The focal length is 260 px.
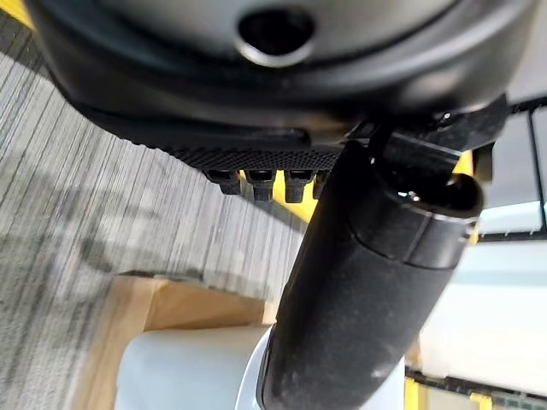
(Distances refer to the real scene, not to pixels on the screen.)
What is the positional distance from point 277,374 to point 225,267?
0.629 m

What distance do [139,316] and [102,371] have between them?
0.361 ft

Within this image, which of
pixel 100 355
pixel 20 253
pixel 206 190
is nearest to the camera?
pixel 20 253

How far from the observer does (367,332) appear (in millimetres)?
74

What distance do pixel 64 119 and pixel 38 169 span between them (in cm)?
10.0

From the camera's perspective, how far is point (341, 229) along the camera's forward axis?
2.62 inches

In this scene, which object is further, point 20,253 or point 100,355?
point 100,355

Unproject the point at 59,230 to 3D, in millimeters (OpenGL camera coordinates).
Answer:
(-378, -26, -431)

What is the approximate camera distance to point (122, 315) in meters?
0.468

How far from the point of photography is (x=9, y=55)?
0.398 metres

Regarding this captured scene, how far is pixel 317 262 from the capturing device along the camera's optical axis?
7.4 cm

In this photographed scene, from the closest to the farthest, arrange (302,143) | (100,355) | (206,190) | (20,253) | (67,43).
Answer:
(67,43)
(302,143)
(20,253)
(100,355)
(206,190)

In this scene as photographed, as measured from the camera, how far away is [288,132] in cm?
6.5

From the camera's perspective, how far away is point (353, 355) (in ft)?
0.253

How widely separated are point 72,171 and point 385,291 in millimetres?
563

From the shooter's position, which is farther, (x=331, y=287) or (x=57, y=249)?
(x=57, y=249)

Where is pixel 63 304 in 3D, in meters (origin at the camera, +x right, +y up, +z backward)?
(-0.367, -0.148, -0.426)

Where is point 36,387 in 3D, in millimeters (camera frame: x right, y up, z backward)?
(-386, -267, -389)

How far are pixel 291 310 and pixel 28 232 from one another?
514mm

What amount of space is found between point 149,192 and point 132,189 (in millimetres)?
35

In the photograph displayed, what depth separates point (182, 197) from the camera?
0.609 m

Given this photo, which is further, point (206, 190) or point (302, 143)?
point (206, 190)

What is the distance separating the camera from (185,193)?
0.614 metres
